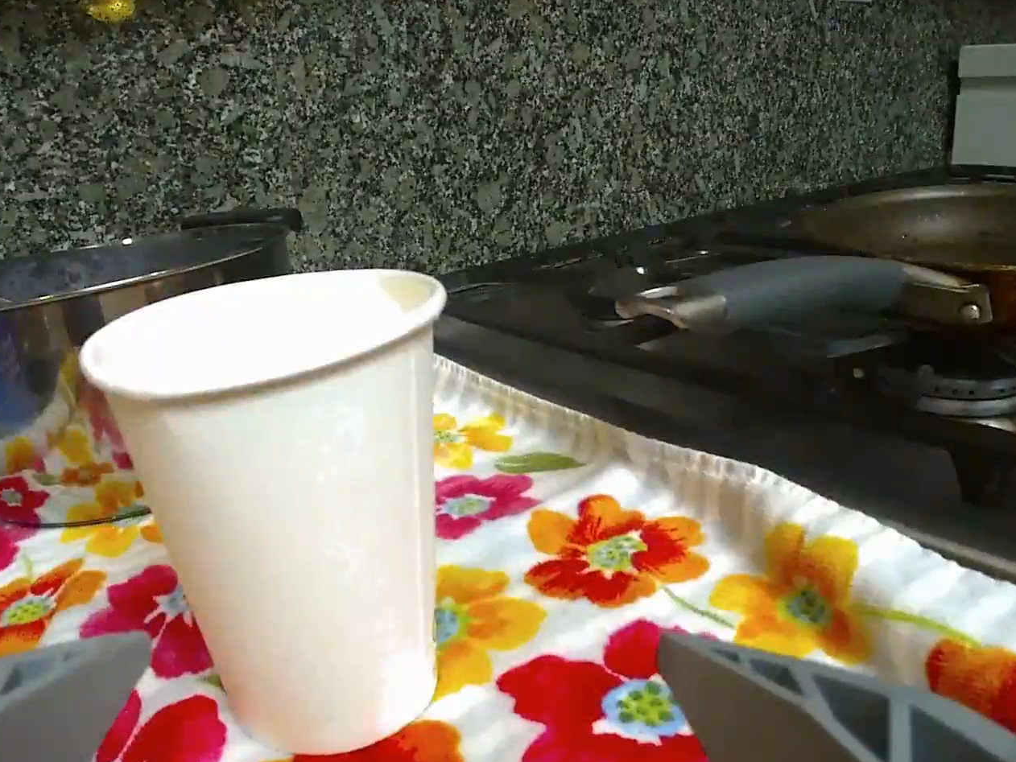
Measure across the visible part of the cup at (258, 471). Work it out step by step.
Physical span ≈ 12.3 cm
Edge pixels: (252, 734), (264, 279)
Span in pixels = √((264 − 252)² + (734 − 279)²) = 455 px
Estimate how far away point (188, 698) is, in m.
0.222
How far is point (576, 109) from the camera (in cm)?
72.1
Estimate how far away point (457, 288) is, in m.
0.600
